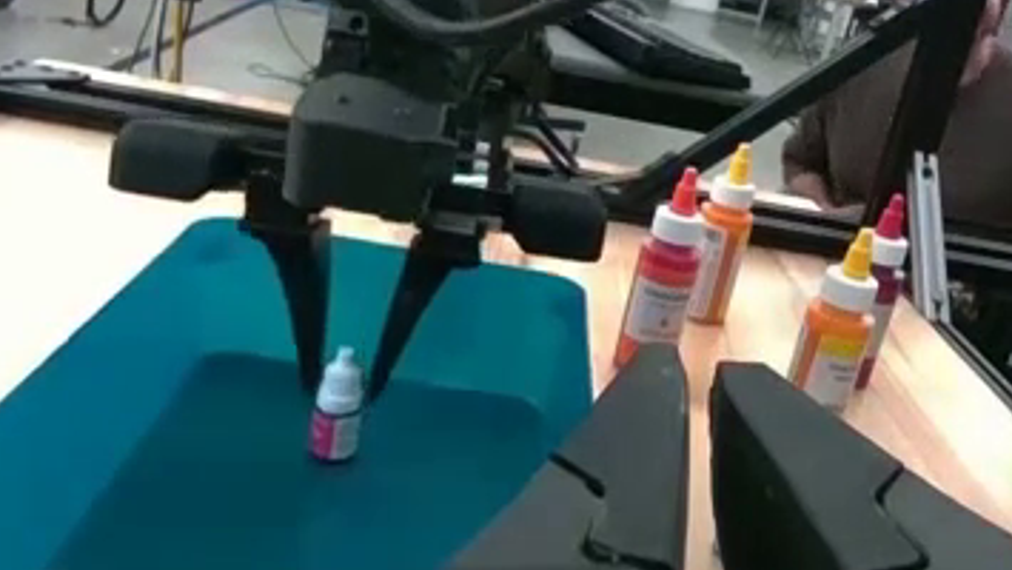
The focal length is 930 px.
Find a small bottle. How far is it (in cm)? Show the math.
Position in the image: (734, 192)
Edges: (713, 324), (735, 149)
Apparent span = √((735 - 713)² + (324 - 149)²) = 176 px
Physical span ≈ 12.4 cm
Depth = focal length · physical span / apparent span = 930 · 12.4 / 176 = 65.5 cm
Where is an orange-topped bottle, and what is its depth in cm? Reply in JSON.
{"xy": [833, 332], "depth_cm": 50.8}
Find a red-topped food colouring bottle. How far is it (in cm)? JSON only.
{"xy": [885, 246], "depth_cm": 54.8}
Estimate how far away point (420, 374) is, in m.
0.492
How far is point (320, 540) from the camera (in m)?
0.364
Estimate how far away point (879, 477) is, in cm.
7.2
